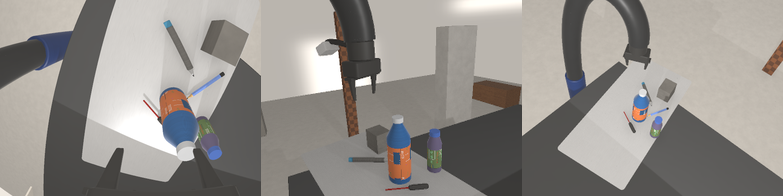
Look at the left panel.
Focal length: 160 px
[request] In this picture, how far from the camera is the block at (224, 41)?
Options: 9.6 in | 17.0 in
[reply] 9.6 in
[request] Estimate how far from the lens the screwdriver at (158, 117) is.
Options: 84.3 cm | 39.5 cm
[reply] 39.5 cm
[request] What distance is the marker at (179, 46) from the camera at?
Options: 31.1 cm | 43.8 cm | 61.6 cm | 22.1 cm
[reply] 31.1 cm
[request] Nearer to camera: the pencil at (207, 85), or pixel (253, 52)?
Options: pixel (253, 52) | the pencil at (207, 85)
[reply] the pencil at (207, 85)
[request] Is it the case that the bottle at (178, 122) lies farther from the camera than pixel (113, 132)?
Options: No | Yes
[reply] No
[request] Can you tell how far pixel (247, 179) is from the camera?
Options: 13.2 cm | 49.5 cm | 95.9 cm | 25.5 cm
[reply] 49.5 cm
